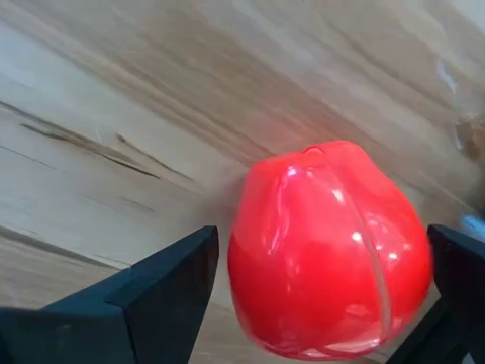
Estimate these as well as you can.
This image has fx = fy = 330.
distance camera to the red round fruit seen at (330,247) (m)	0.078
